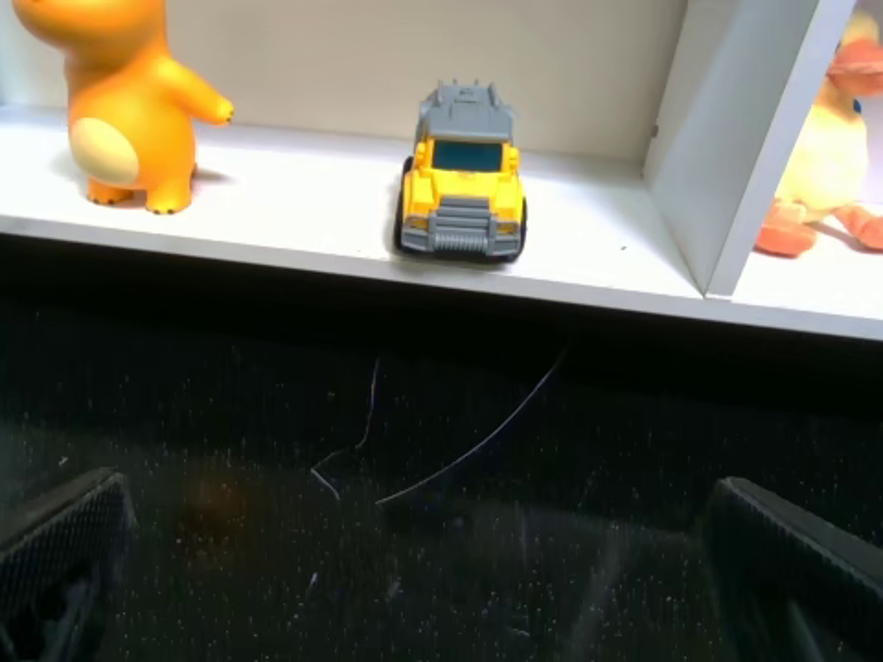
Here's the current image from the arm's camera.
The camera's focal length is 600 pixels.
If a crop mistakenly cut the orange toy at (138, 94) out of the photo, which half was removed, left or right?
Left
Spin the picture a full turn in its own plane. Which side of the yellow plush duck is the orange toy on then, right or left?
Left
If a hand at the photo's centre retreats from the yellow plush duck, does it go left or right?
Left
